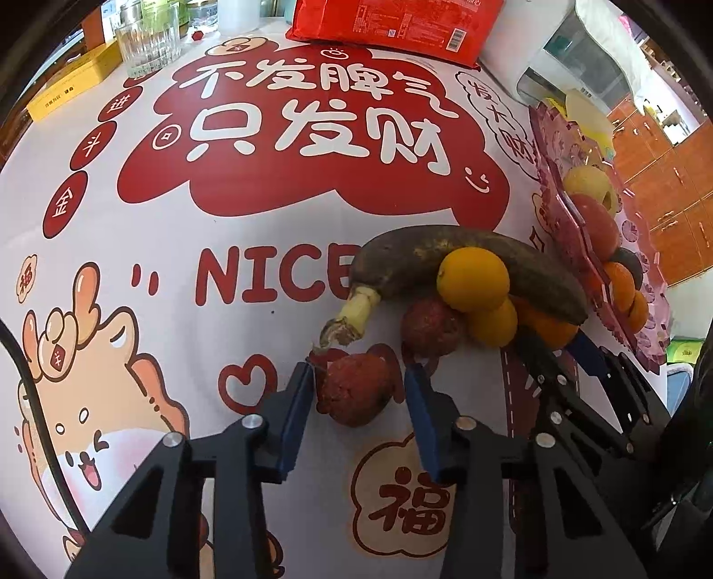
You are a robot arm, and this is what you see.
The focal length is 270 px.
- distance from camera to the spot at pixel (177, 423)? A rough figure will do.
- 11 cm
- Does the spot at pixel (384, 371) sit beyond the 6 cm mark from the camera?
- yes
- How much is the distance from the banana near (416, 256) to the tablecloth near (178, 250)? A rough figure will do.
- 13 cm
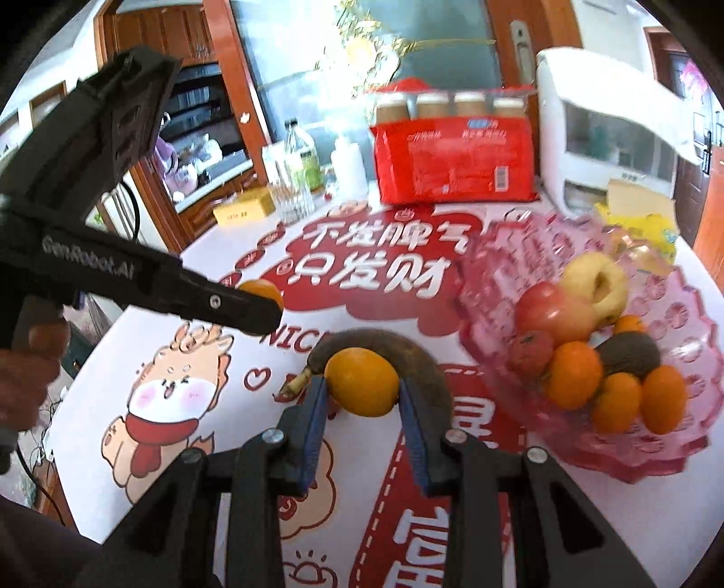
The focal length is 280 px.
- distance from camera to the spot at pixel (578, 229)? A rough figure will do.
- 23 cm
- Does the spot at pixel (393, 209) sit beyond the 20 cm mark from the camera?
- yes
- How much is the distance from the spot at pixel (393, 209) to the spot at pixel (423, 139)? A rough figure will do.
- 14 cm
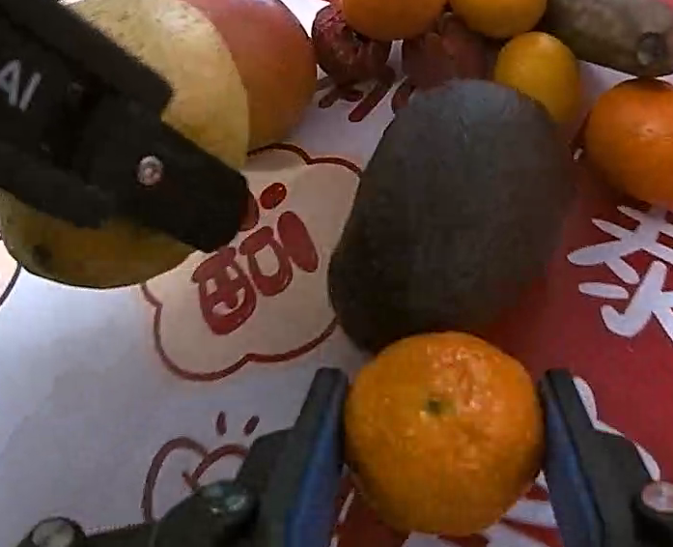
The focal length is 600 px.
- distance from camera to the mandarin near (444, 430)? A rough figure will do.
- 9 cm
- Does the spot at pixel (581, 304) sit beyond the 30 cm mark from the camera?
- no
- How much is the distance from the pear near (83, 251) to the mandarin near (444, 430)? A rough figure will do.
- 8 cm
